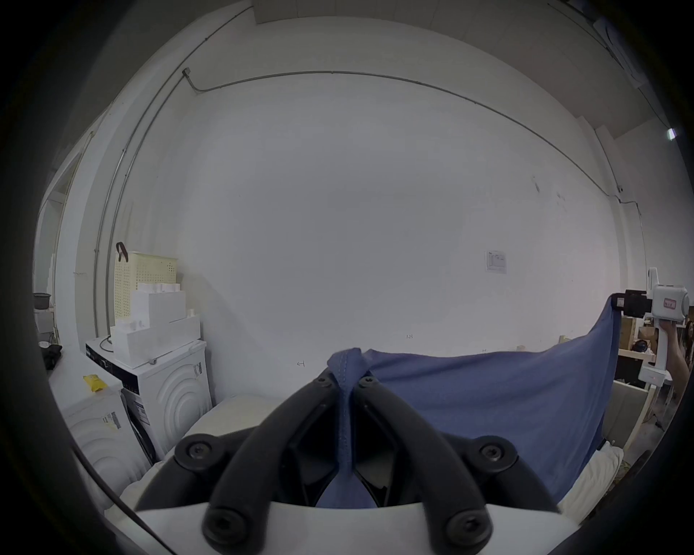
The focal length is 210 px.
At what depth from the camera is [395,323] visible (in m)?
1.185

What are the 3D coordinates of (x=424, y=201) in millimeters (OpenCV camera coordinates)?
(506, -502, 1230)

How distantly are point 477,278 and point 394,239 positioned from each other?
0.650 m

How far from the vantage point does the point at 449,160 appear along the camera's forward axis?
1.263m

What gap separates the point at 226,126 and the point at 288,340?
172.1 centimetres

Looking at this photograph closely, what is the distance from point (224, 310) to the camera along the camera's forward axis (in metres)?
1.140

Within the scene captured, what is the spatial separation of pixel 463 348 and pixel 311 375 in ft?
3.308

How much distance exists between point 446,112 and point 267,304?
213.9 centimetres

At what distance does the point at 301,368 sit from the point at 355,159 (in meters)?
1.369

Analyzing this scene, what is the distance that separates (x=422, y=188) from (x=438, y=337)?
0.982 m

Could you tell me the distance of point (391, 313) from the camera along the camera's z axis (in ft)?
3.893

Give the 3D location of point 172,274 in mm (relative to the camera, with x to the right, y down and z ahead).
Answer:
(-1066, -23, 960)

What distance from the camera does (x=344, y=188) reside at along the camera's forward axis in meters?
1.199

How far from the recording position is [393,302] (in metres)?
1.190

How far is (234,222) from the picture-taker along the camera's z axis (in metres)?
1.162

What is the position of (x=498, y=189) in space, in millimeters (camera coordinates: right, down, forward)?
(1240, -730, 1279)

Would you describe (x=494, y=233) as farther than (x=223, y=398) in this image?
Yes

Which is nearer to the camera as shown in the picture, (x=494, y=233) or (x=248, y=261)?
(x=248, y=261)

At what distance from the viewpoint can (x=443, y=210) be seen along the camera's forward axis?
1.237m

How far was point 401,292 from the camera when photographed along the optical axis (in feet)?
3.922
